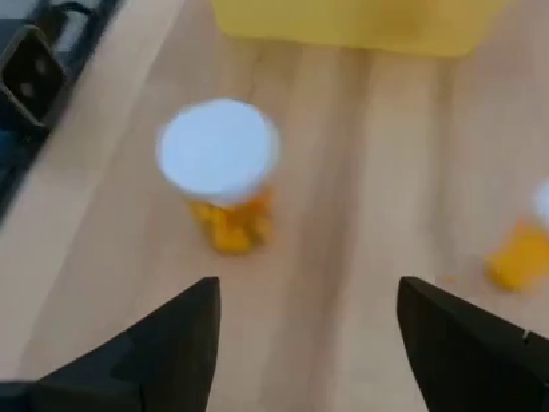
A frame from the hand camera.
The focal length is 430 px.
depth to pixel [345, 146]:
243 mm
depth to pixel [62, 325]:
200 mm
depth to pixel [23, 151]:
249 mm
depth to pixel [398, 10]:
245 mm
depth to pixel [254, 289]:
205 mm
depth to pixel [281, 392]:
181 mm
